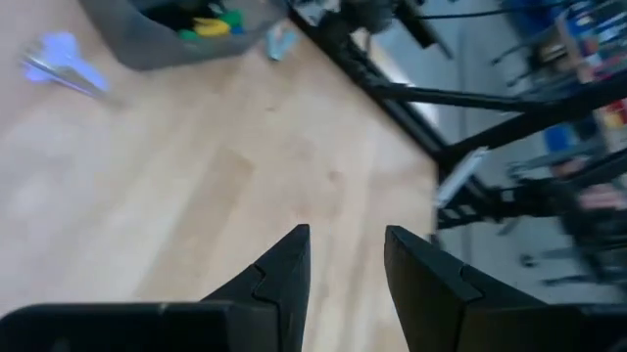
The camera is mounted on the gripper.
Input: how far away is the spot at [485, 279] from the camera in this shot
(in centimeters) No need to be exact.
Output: 7 cm.
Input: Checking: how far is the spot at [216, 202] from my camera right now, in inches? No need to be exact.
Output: 13 in.
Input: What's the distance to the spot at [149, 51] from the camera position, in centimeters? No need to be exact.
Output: 30 cm.
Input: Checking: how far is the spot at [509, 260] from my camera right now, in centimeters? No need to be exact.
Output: 287 cm.
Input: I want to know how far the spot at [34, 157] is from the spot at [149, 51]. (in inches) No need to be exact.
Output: 5 in.
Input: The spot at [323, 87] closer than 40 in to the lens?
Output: Yes.
